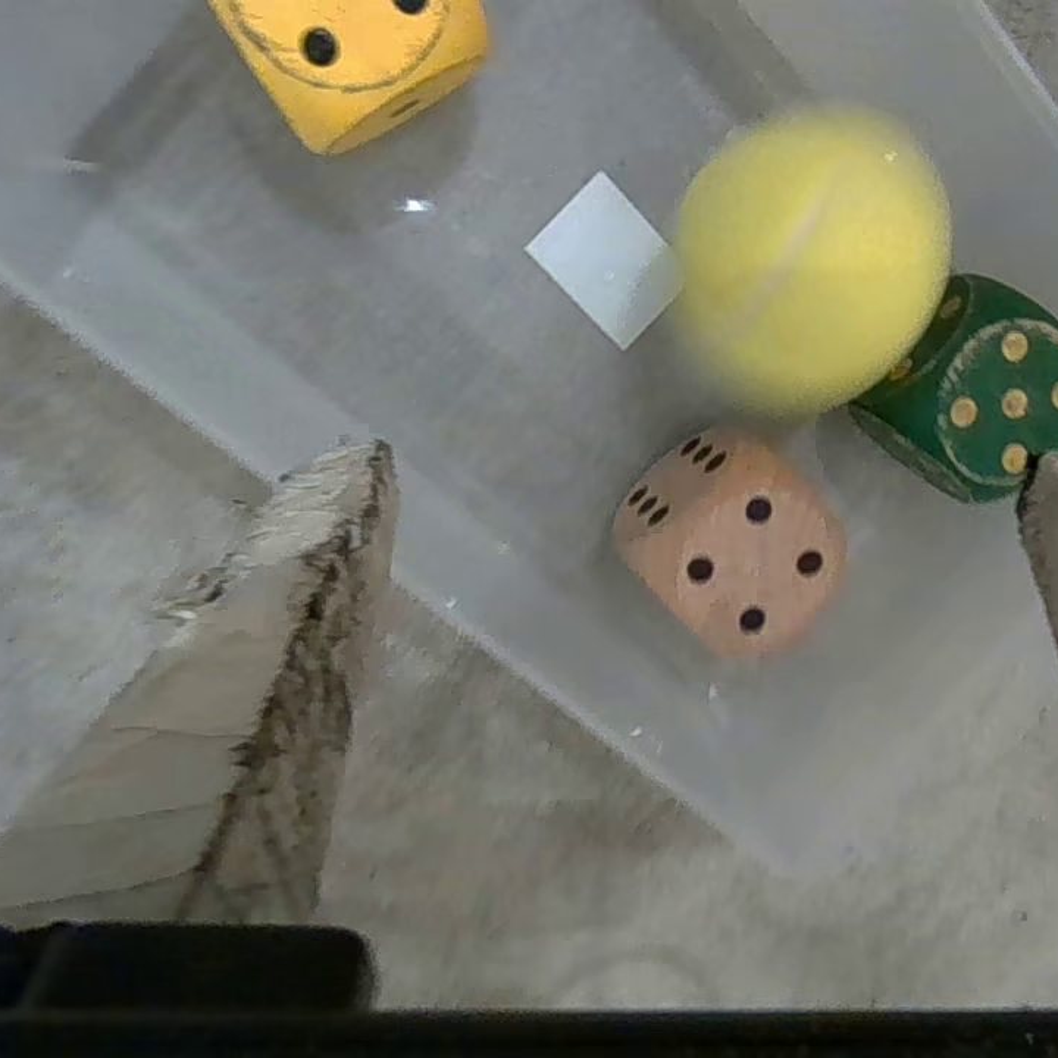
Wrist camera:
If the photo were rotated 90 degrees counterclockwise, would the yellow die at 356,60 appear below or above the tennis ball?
Below.
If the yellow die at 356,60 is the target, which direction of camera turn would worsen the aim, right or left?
Right.
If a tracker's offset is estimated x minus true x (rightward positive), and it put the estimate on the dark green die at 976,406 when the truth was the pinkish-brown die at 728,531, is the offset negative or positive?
Positive.
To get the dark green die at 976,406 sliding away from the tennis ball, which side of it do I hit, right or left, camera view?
Left.
